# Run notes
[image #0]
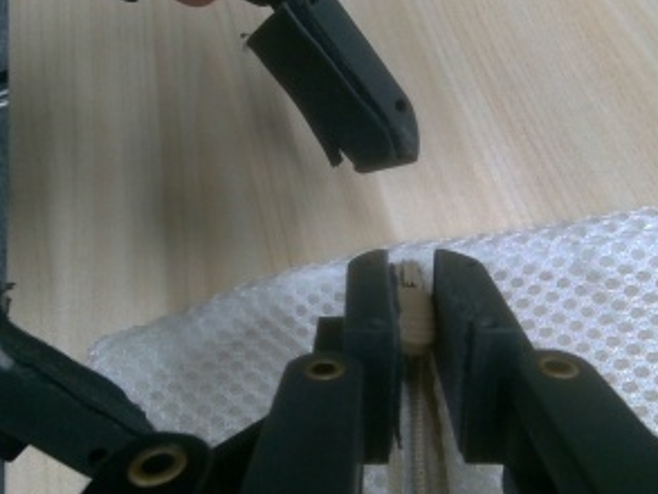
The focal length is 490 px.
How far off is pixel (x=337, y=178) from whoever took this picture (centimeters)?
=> 13.6 cm
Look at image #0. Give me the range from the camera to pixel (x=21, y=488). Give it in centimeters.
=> 12.0 cm
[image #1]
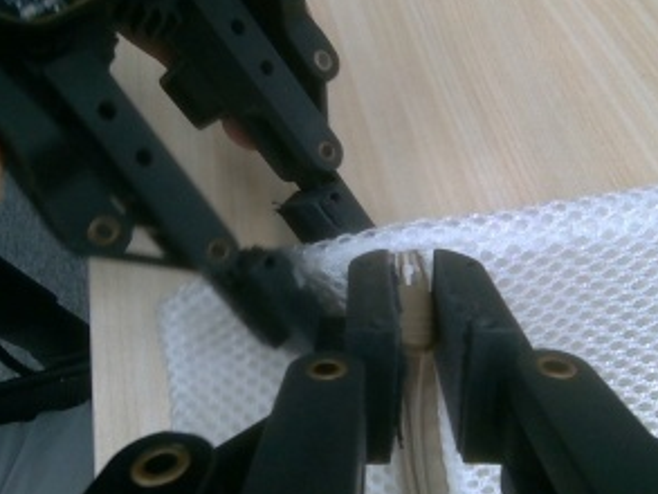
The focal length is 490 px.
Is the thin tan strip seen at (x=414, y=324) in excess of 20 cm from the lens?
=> no
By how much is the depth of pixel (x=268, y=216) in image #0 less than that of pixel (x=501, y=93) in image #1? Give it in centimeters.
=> 3.6 cm
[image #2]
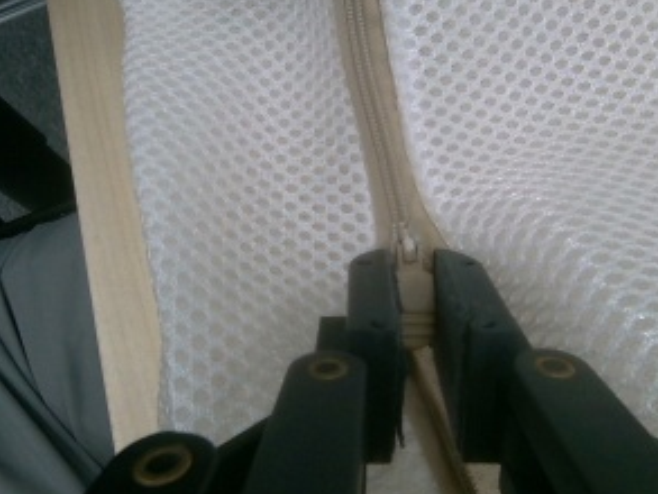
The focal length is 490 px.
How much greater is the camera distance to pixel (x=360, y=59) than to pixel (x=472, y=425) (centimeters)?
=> 4.8 cm
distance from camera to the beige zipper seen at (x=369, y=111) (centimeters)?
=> 11.2 cm
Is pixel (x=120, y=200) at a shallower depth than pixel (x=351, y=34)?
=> no
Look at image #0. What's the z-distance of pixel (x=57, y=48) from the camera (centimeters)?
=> 17.7 cm
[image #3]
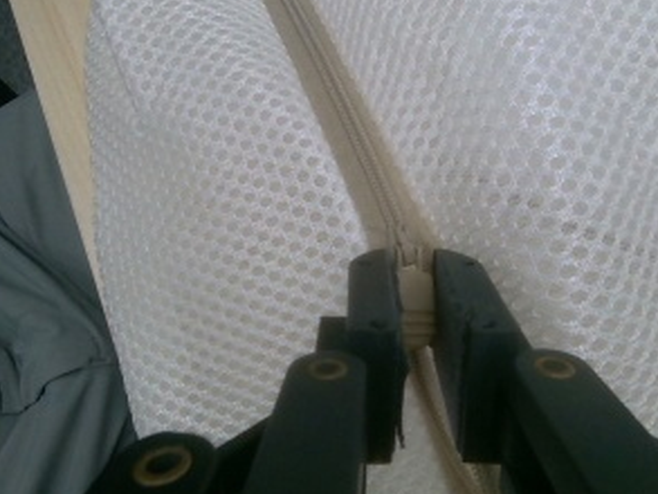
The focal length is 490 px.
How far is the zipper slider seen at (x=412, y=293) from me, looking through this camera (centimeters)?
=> 9.3 cm
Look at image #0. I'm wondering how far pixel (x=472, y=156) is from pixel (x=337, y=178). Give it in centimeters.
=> 3.7 cm
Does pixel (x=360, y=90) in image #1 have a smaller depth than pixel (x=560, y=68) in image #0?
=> no
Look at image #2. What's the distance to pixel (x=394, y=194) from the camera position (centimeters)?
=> 10.2 cm
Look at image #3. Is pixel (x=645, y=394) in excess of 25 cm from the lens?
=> no
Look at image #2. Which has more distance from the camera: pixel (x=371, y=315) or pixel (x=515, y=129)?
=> pixel (x=515, y=129)
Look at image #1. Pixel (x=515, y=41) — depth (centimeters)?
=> 17.9 cm
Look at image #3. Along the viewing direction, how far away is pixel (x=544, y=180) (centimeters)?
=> 11.1 cm
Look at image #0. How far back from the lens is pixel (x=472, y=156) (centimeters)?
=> 12.9 cm
